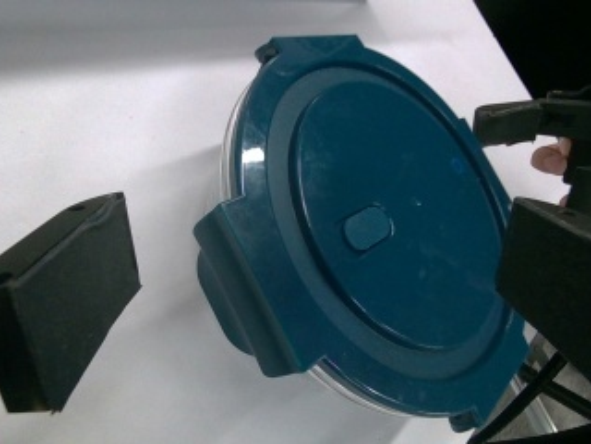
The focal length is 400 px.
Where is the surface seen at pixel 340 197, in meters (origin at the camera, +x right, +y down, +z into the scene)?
(0.015, -0.008, 0.130)

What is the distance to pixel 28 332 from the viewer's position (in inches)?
2.36

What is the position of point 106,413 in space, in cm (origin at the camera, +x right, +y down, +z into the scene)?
(-6.4, 6.5, 13.4)

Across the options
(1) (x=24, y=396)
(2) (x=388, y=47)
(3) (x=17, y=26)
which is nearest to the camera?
(1) (x=24, y=396)

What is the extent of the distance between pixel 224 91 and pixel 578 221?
178 mm

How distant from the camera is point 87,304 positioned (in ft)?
0.25

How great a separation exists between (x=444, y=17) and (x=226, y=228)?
410mm

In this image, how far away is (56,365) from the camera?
66 mm

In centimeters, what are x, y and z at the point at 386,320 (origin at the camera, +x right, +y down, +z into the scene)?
(2.8, 3.0, 12.2)

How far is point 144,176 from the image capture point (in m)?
0.17

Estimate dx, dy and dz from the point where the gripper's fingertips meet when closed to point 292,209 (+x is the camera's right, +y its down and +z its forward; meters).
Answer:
(-0.004, 0.001, 0.013)

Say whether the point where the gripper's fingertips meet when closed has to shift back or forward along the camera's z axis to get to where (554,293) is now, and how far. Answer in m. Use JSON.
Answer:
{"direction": "back", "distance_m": 0.028}

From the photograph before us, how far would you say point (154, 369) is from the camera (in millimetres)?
147

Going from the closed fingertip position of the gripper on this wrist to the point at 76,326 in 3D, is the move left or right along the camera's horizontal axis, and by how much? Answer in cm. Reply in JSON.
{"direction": "left", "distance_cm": 4.3}

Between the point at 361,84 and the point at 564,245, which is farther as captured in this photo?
the point at 361,84

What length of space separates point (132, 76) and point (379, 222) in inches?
5.26

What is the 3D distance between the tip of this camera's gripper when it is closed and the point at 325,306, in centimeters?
3.0

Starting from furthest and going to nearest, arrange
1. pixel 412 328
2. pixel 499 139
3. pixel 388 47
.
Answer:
pixel 388 47 → pixel 499 139 → pixel 412 328

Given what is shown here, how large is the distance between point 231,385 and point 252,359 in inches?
0.54

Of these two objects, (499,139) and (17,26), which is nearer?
(17,26)

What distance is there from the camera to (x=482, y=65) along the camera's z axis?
0.43m

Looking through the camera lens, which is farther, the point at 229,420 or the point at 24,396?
the point at 229,420

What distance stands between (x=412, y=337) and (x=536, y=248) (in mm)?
54

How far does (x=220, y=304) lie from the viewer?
12.3 centimetres

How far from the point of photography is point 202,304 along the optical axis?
0.545 feet

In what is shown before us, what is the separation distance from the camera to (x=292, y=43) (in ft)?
0.48

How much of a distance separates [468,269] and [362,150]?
0.06m
